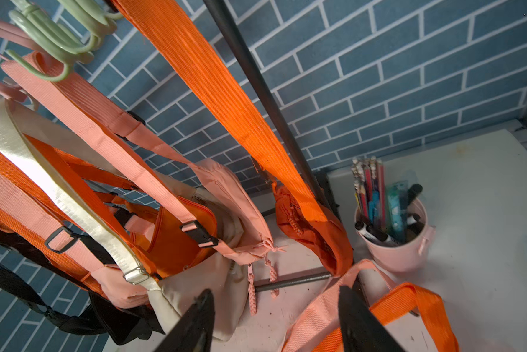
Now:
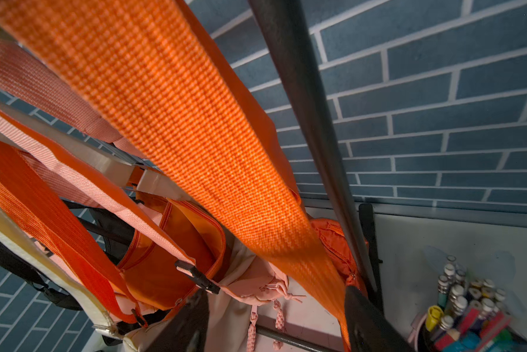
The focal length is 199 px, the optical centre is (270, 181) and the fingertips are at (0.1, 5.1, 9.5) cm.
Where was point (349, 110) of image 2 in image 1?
[287, 98]
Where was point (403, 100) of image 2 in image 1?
[316, 83]
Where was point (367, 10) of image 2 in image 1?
[278, 32]
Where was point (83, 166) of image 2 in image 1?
[115, 141]
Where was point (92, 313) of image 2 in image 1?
[123, 260]
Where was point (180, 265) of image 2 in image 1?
[184, 226]
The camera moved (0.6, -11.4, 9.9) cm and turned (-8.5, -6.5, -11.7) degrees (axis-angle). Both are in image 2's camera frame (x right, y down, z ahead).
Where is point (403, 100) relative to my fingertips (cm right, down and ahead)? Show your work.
Match in image 1: (316, 83)
Lens distortion: small, but non-square pixels can throw off triangulation
Depth ≈ 24.8 cm
Right of the camera ≈ 16.6 cm
Down from the camera ≈ -9.4 cm
From the fingertips = (right, down, depth) - fingertips = (16.6, -9.4, 24.8) - (0.1, 5.1, 9.5) = (16.5, -14.5, 15.3) cm
Would the fingertips close on that exact spot? no
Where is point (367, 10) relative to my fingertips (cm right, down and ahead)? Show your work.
Match in image 1: (278, 32)
Lens distortion: small, but non-square pixels can throw off triangulation
Depth ≈ 19.5 cm
Right of the camera ≈ 9.5 cm
Down from the camera ≈ -15.6 cm
From the fingertips = (right, down, depth) - fingertips = (9.5, -15.6, 19.5) - (0.1, 5.1, 9.5) = (9.4, -20.7, 10.0) cm
Would the fingertips close on that exact spot? no
